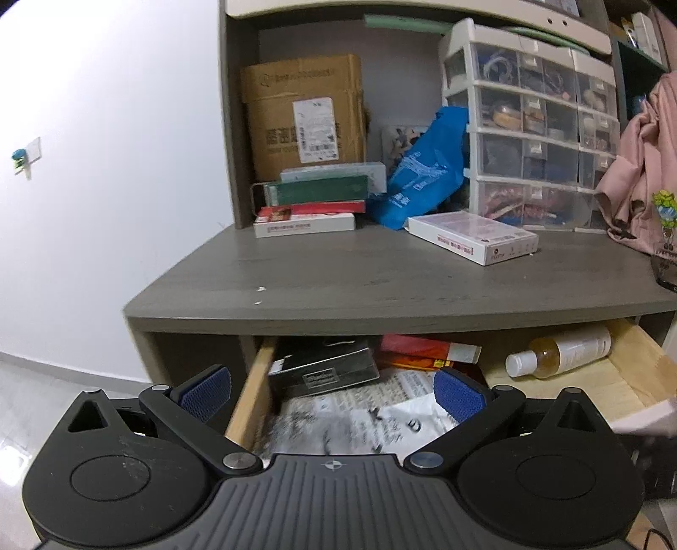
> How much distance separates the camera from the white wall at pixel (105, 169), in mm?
760 mm
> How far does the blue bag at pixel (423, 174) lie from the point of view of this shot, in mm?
590 mm
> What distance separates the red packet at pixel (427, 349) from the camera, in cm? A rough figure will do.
29 cm
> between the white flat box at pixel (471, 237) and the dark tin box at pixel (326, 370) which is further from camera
the white flat box
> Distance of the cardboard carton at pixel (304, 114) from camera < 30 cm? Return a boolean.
false
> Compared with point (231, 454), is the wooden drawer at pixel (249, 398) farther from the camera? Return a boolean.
true
